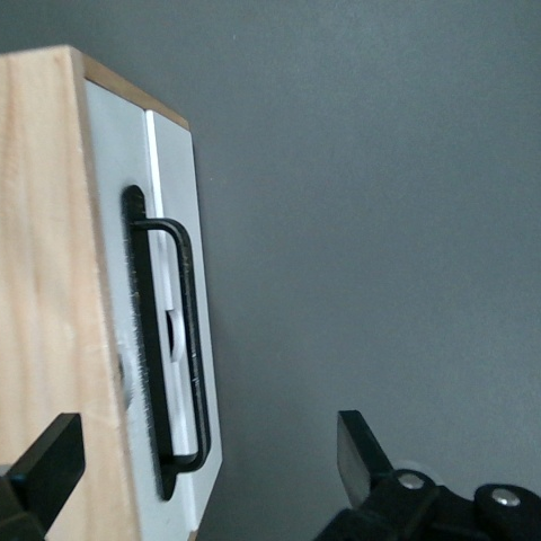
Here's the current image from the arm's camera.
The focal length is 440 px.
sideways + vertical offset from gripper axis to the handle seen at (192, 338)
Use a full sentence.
The in-plane displacement between the gripper axis and the handle seen at (192, 338) amounts to 2.0 cm to the left and 1.2 cm up.
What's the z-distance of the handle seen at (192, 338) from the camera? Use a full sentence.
The handle seen at (192, 338) appears at a camera distance of 27.9 cm.
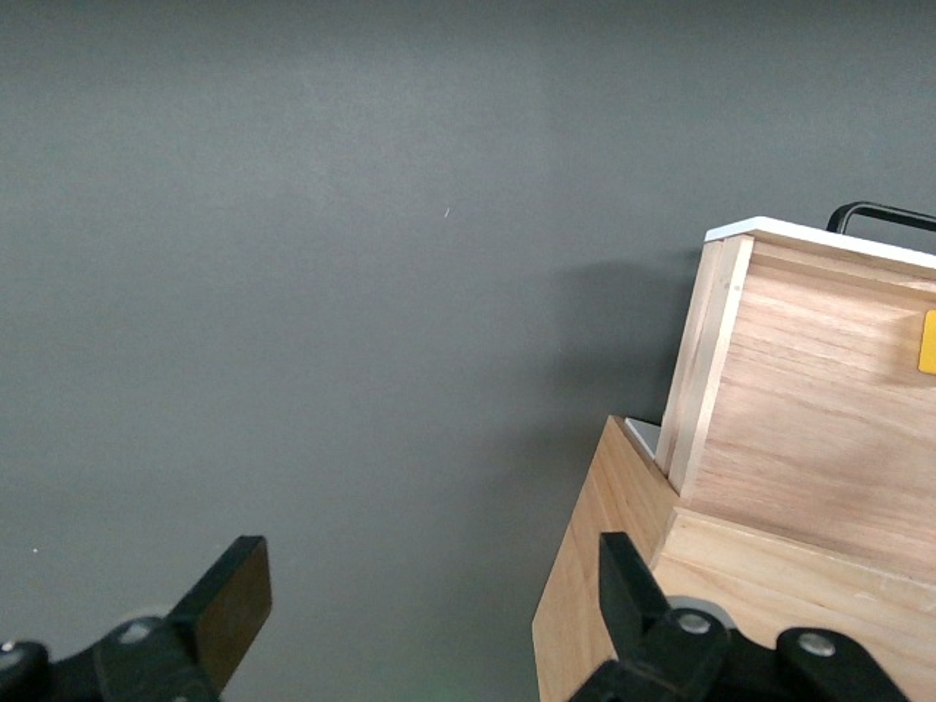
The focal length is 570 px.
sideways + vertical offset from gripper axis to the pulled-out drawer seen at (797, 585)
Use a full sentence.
The in-plane displacement between the gripper axis and the pulled-out drawer seen at (797, 585) amounts to 22.6 cm to the right and 10.7 cm down.
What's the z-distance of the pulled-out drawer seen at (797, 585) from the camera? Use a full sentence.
The pulled-out drawer seen at (797, 585) appears at a camera distance of 37.2 cm.
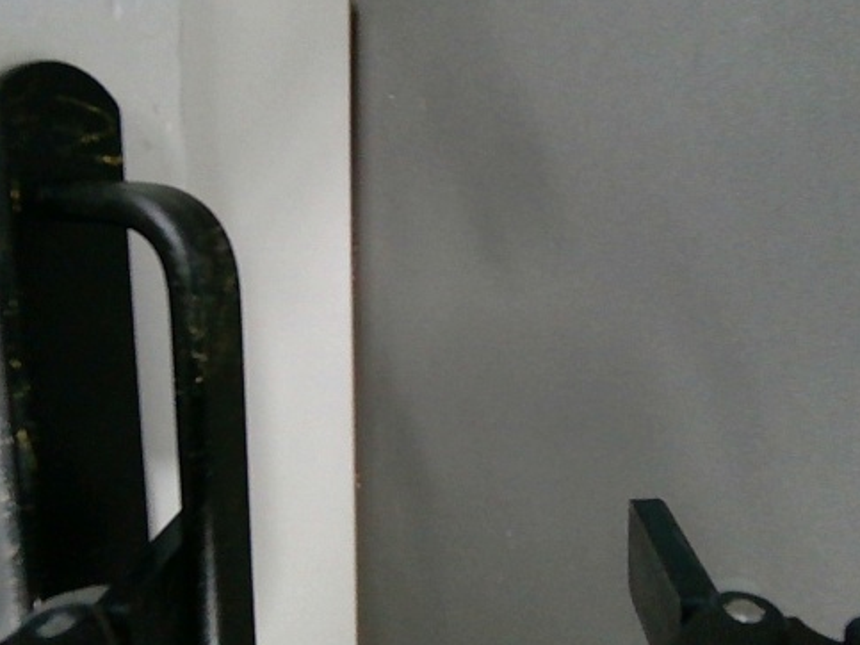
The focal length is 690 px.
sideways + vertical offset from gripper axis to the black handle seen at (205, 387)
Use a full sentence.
The in-plane displacement between the gripper axis and the black handle seen at (205, 387) amounts to 3.3 cm to the left and 5.0 cm up.
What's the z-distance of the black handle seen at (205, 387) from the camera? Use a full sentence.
The black handle seen at (205, 387) appears at a camera distance of 11.1 cm.
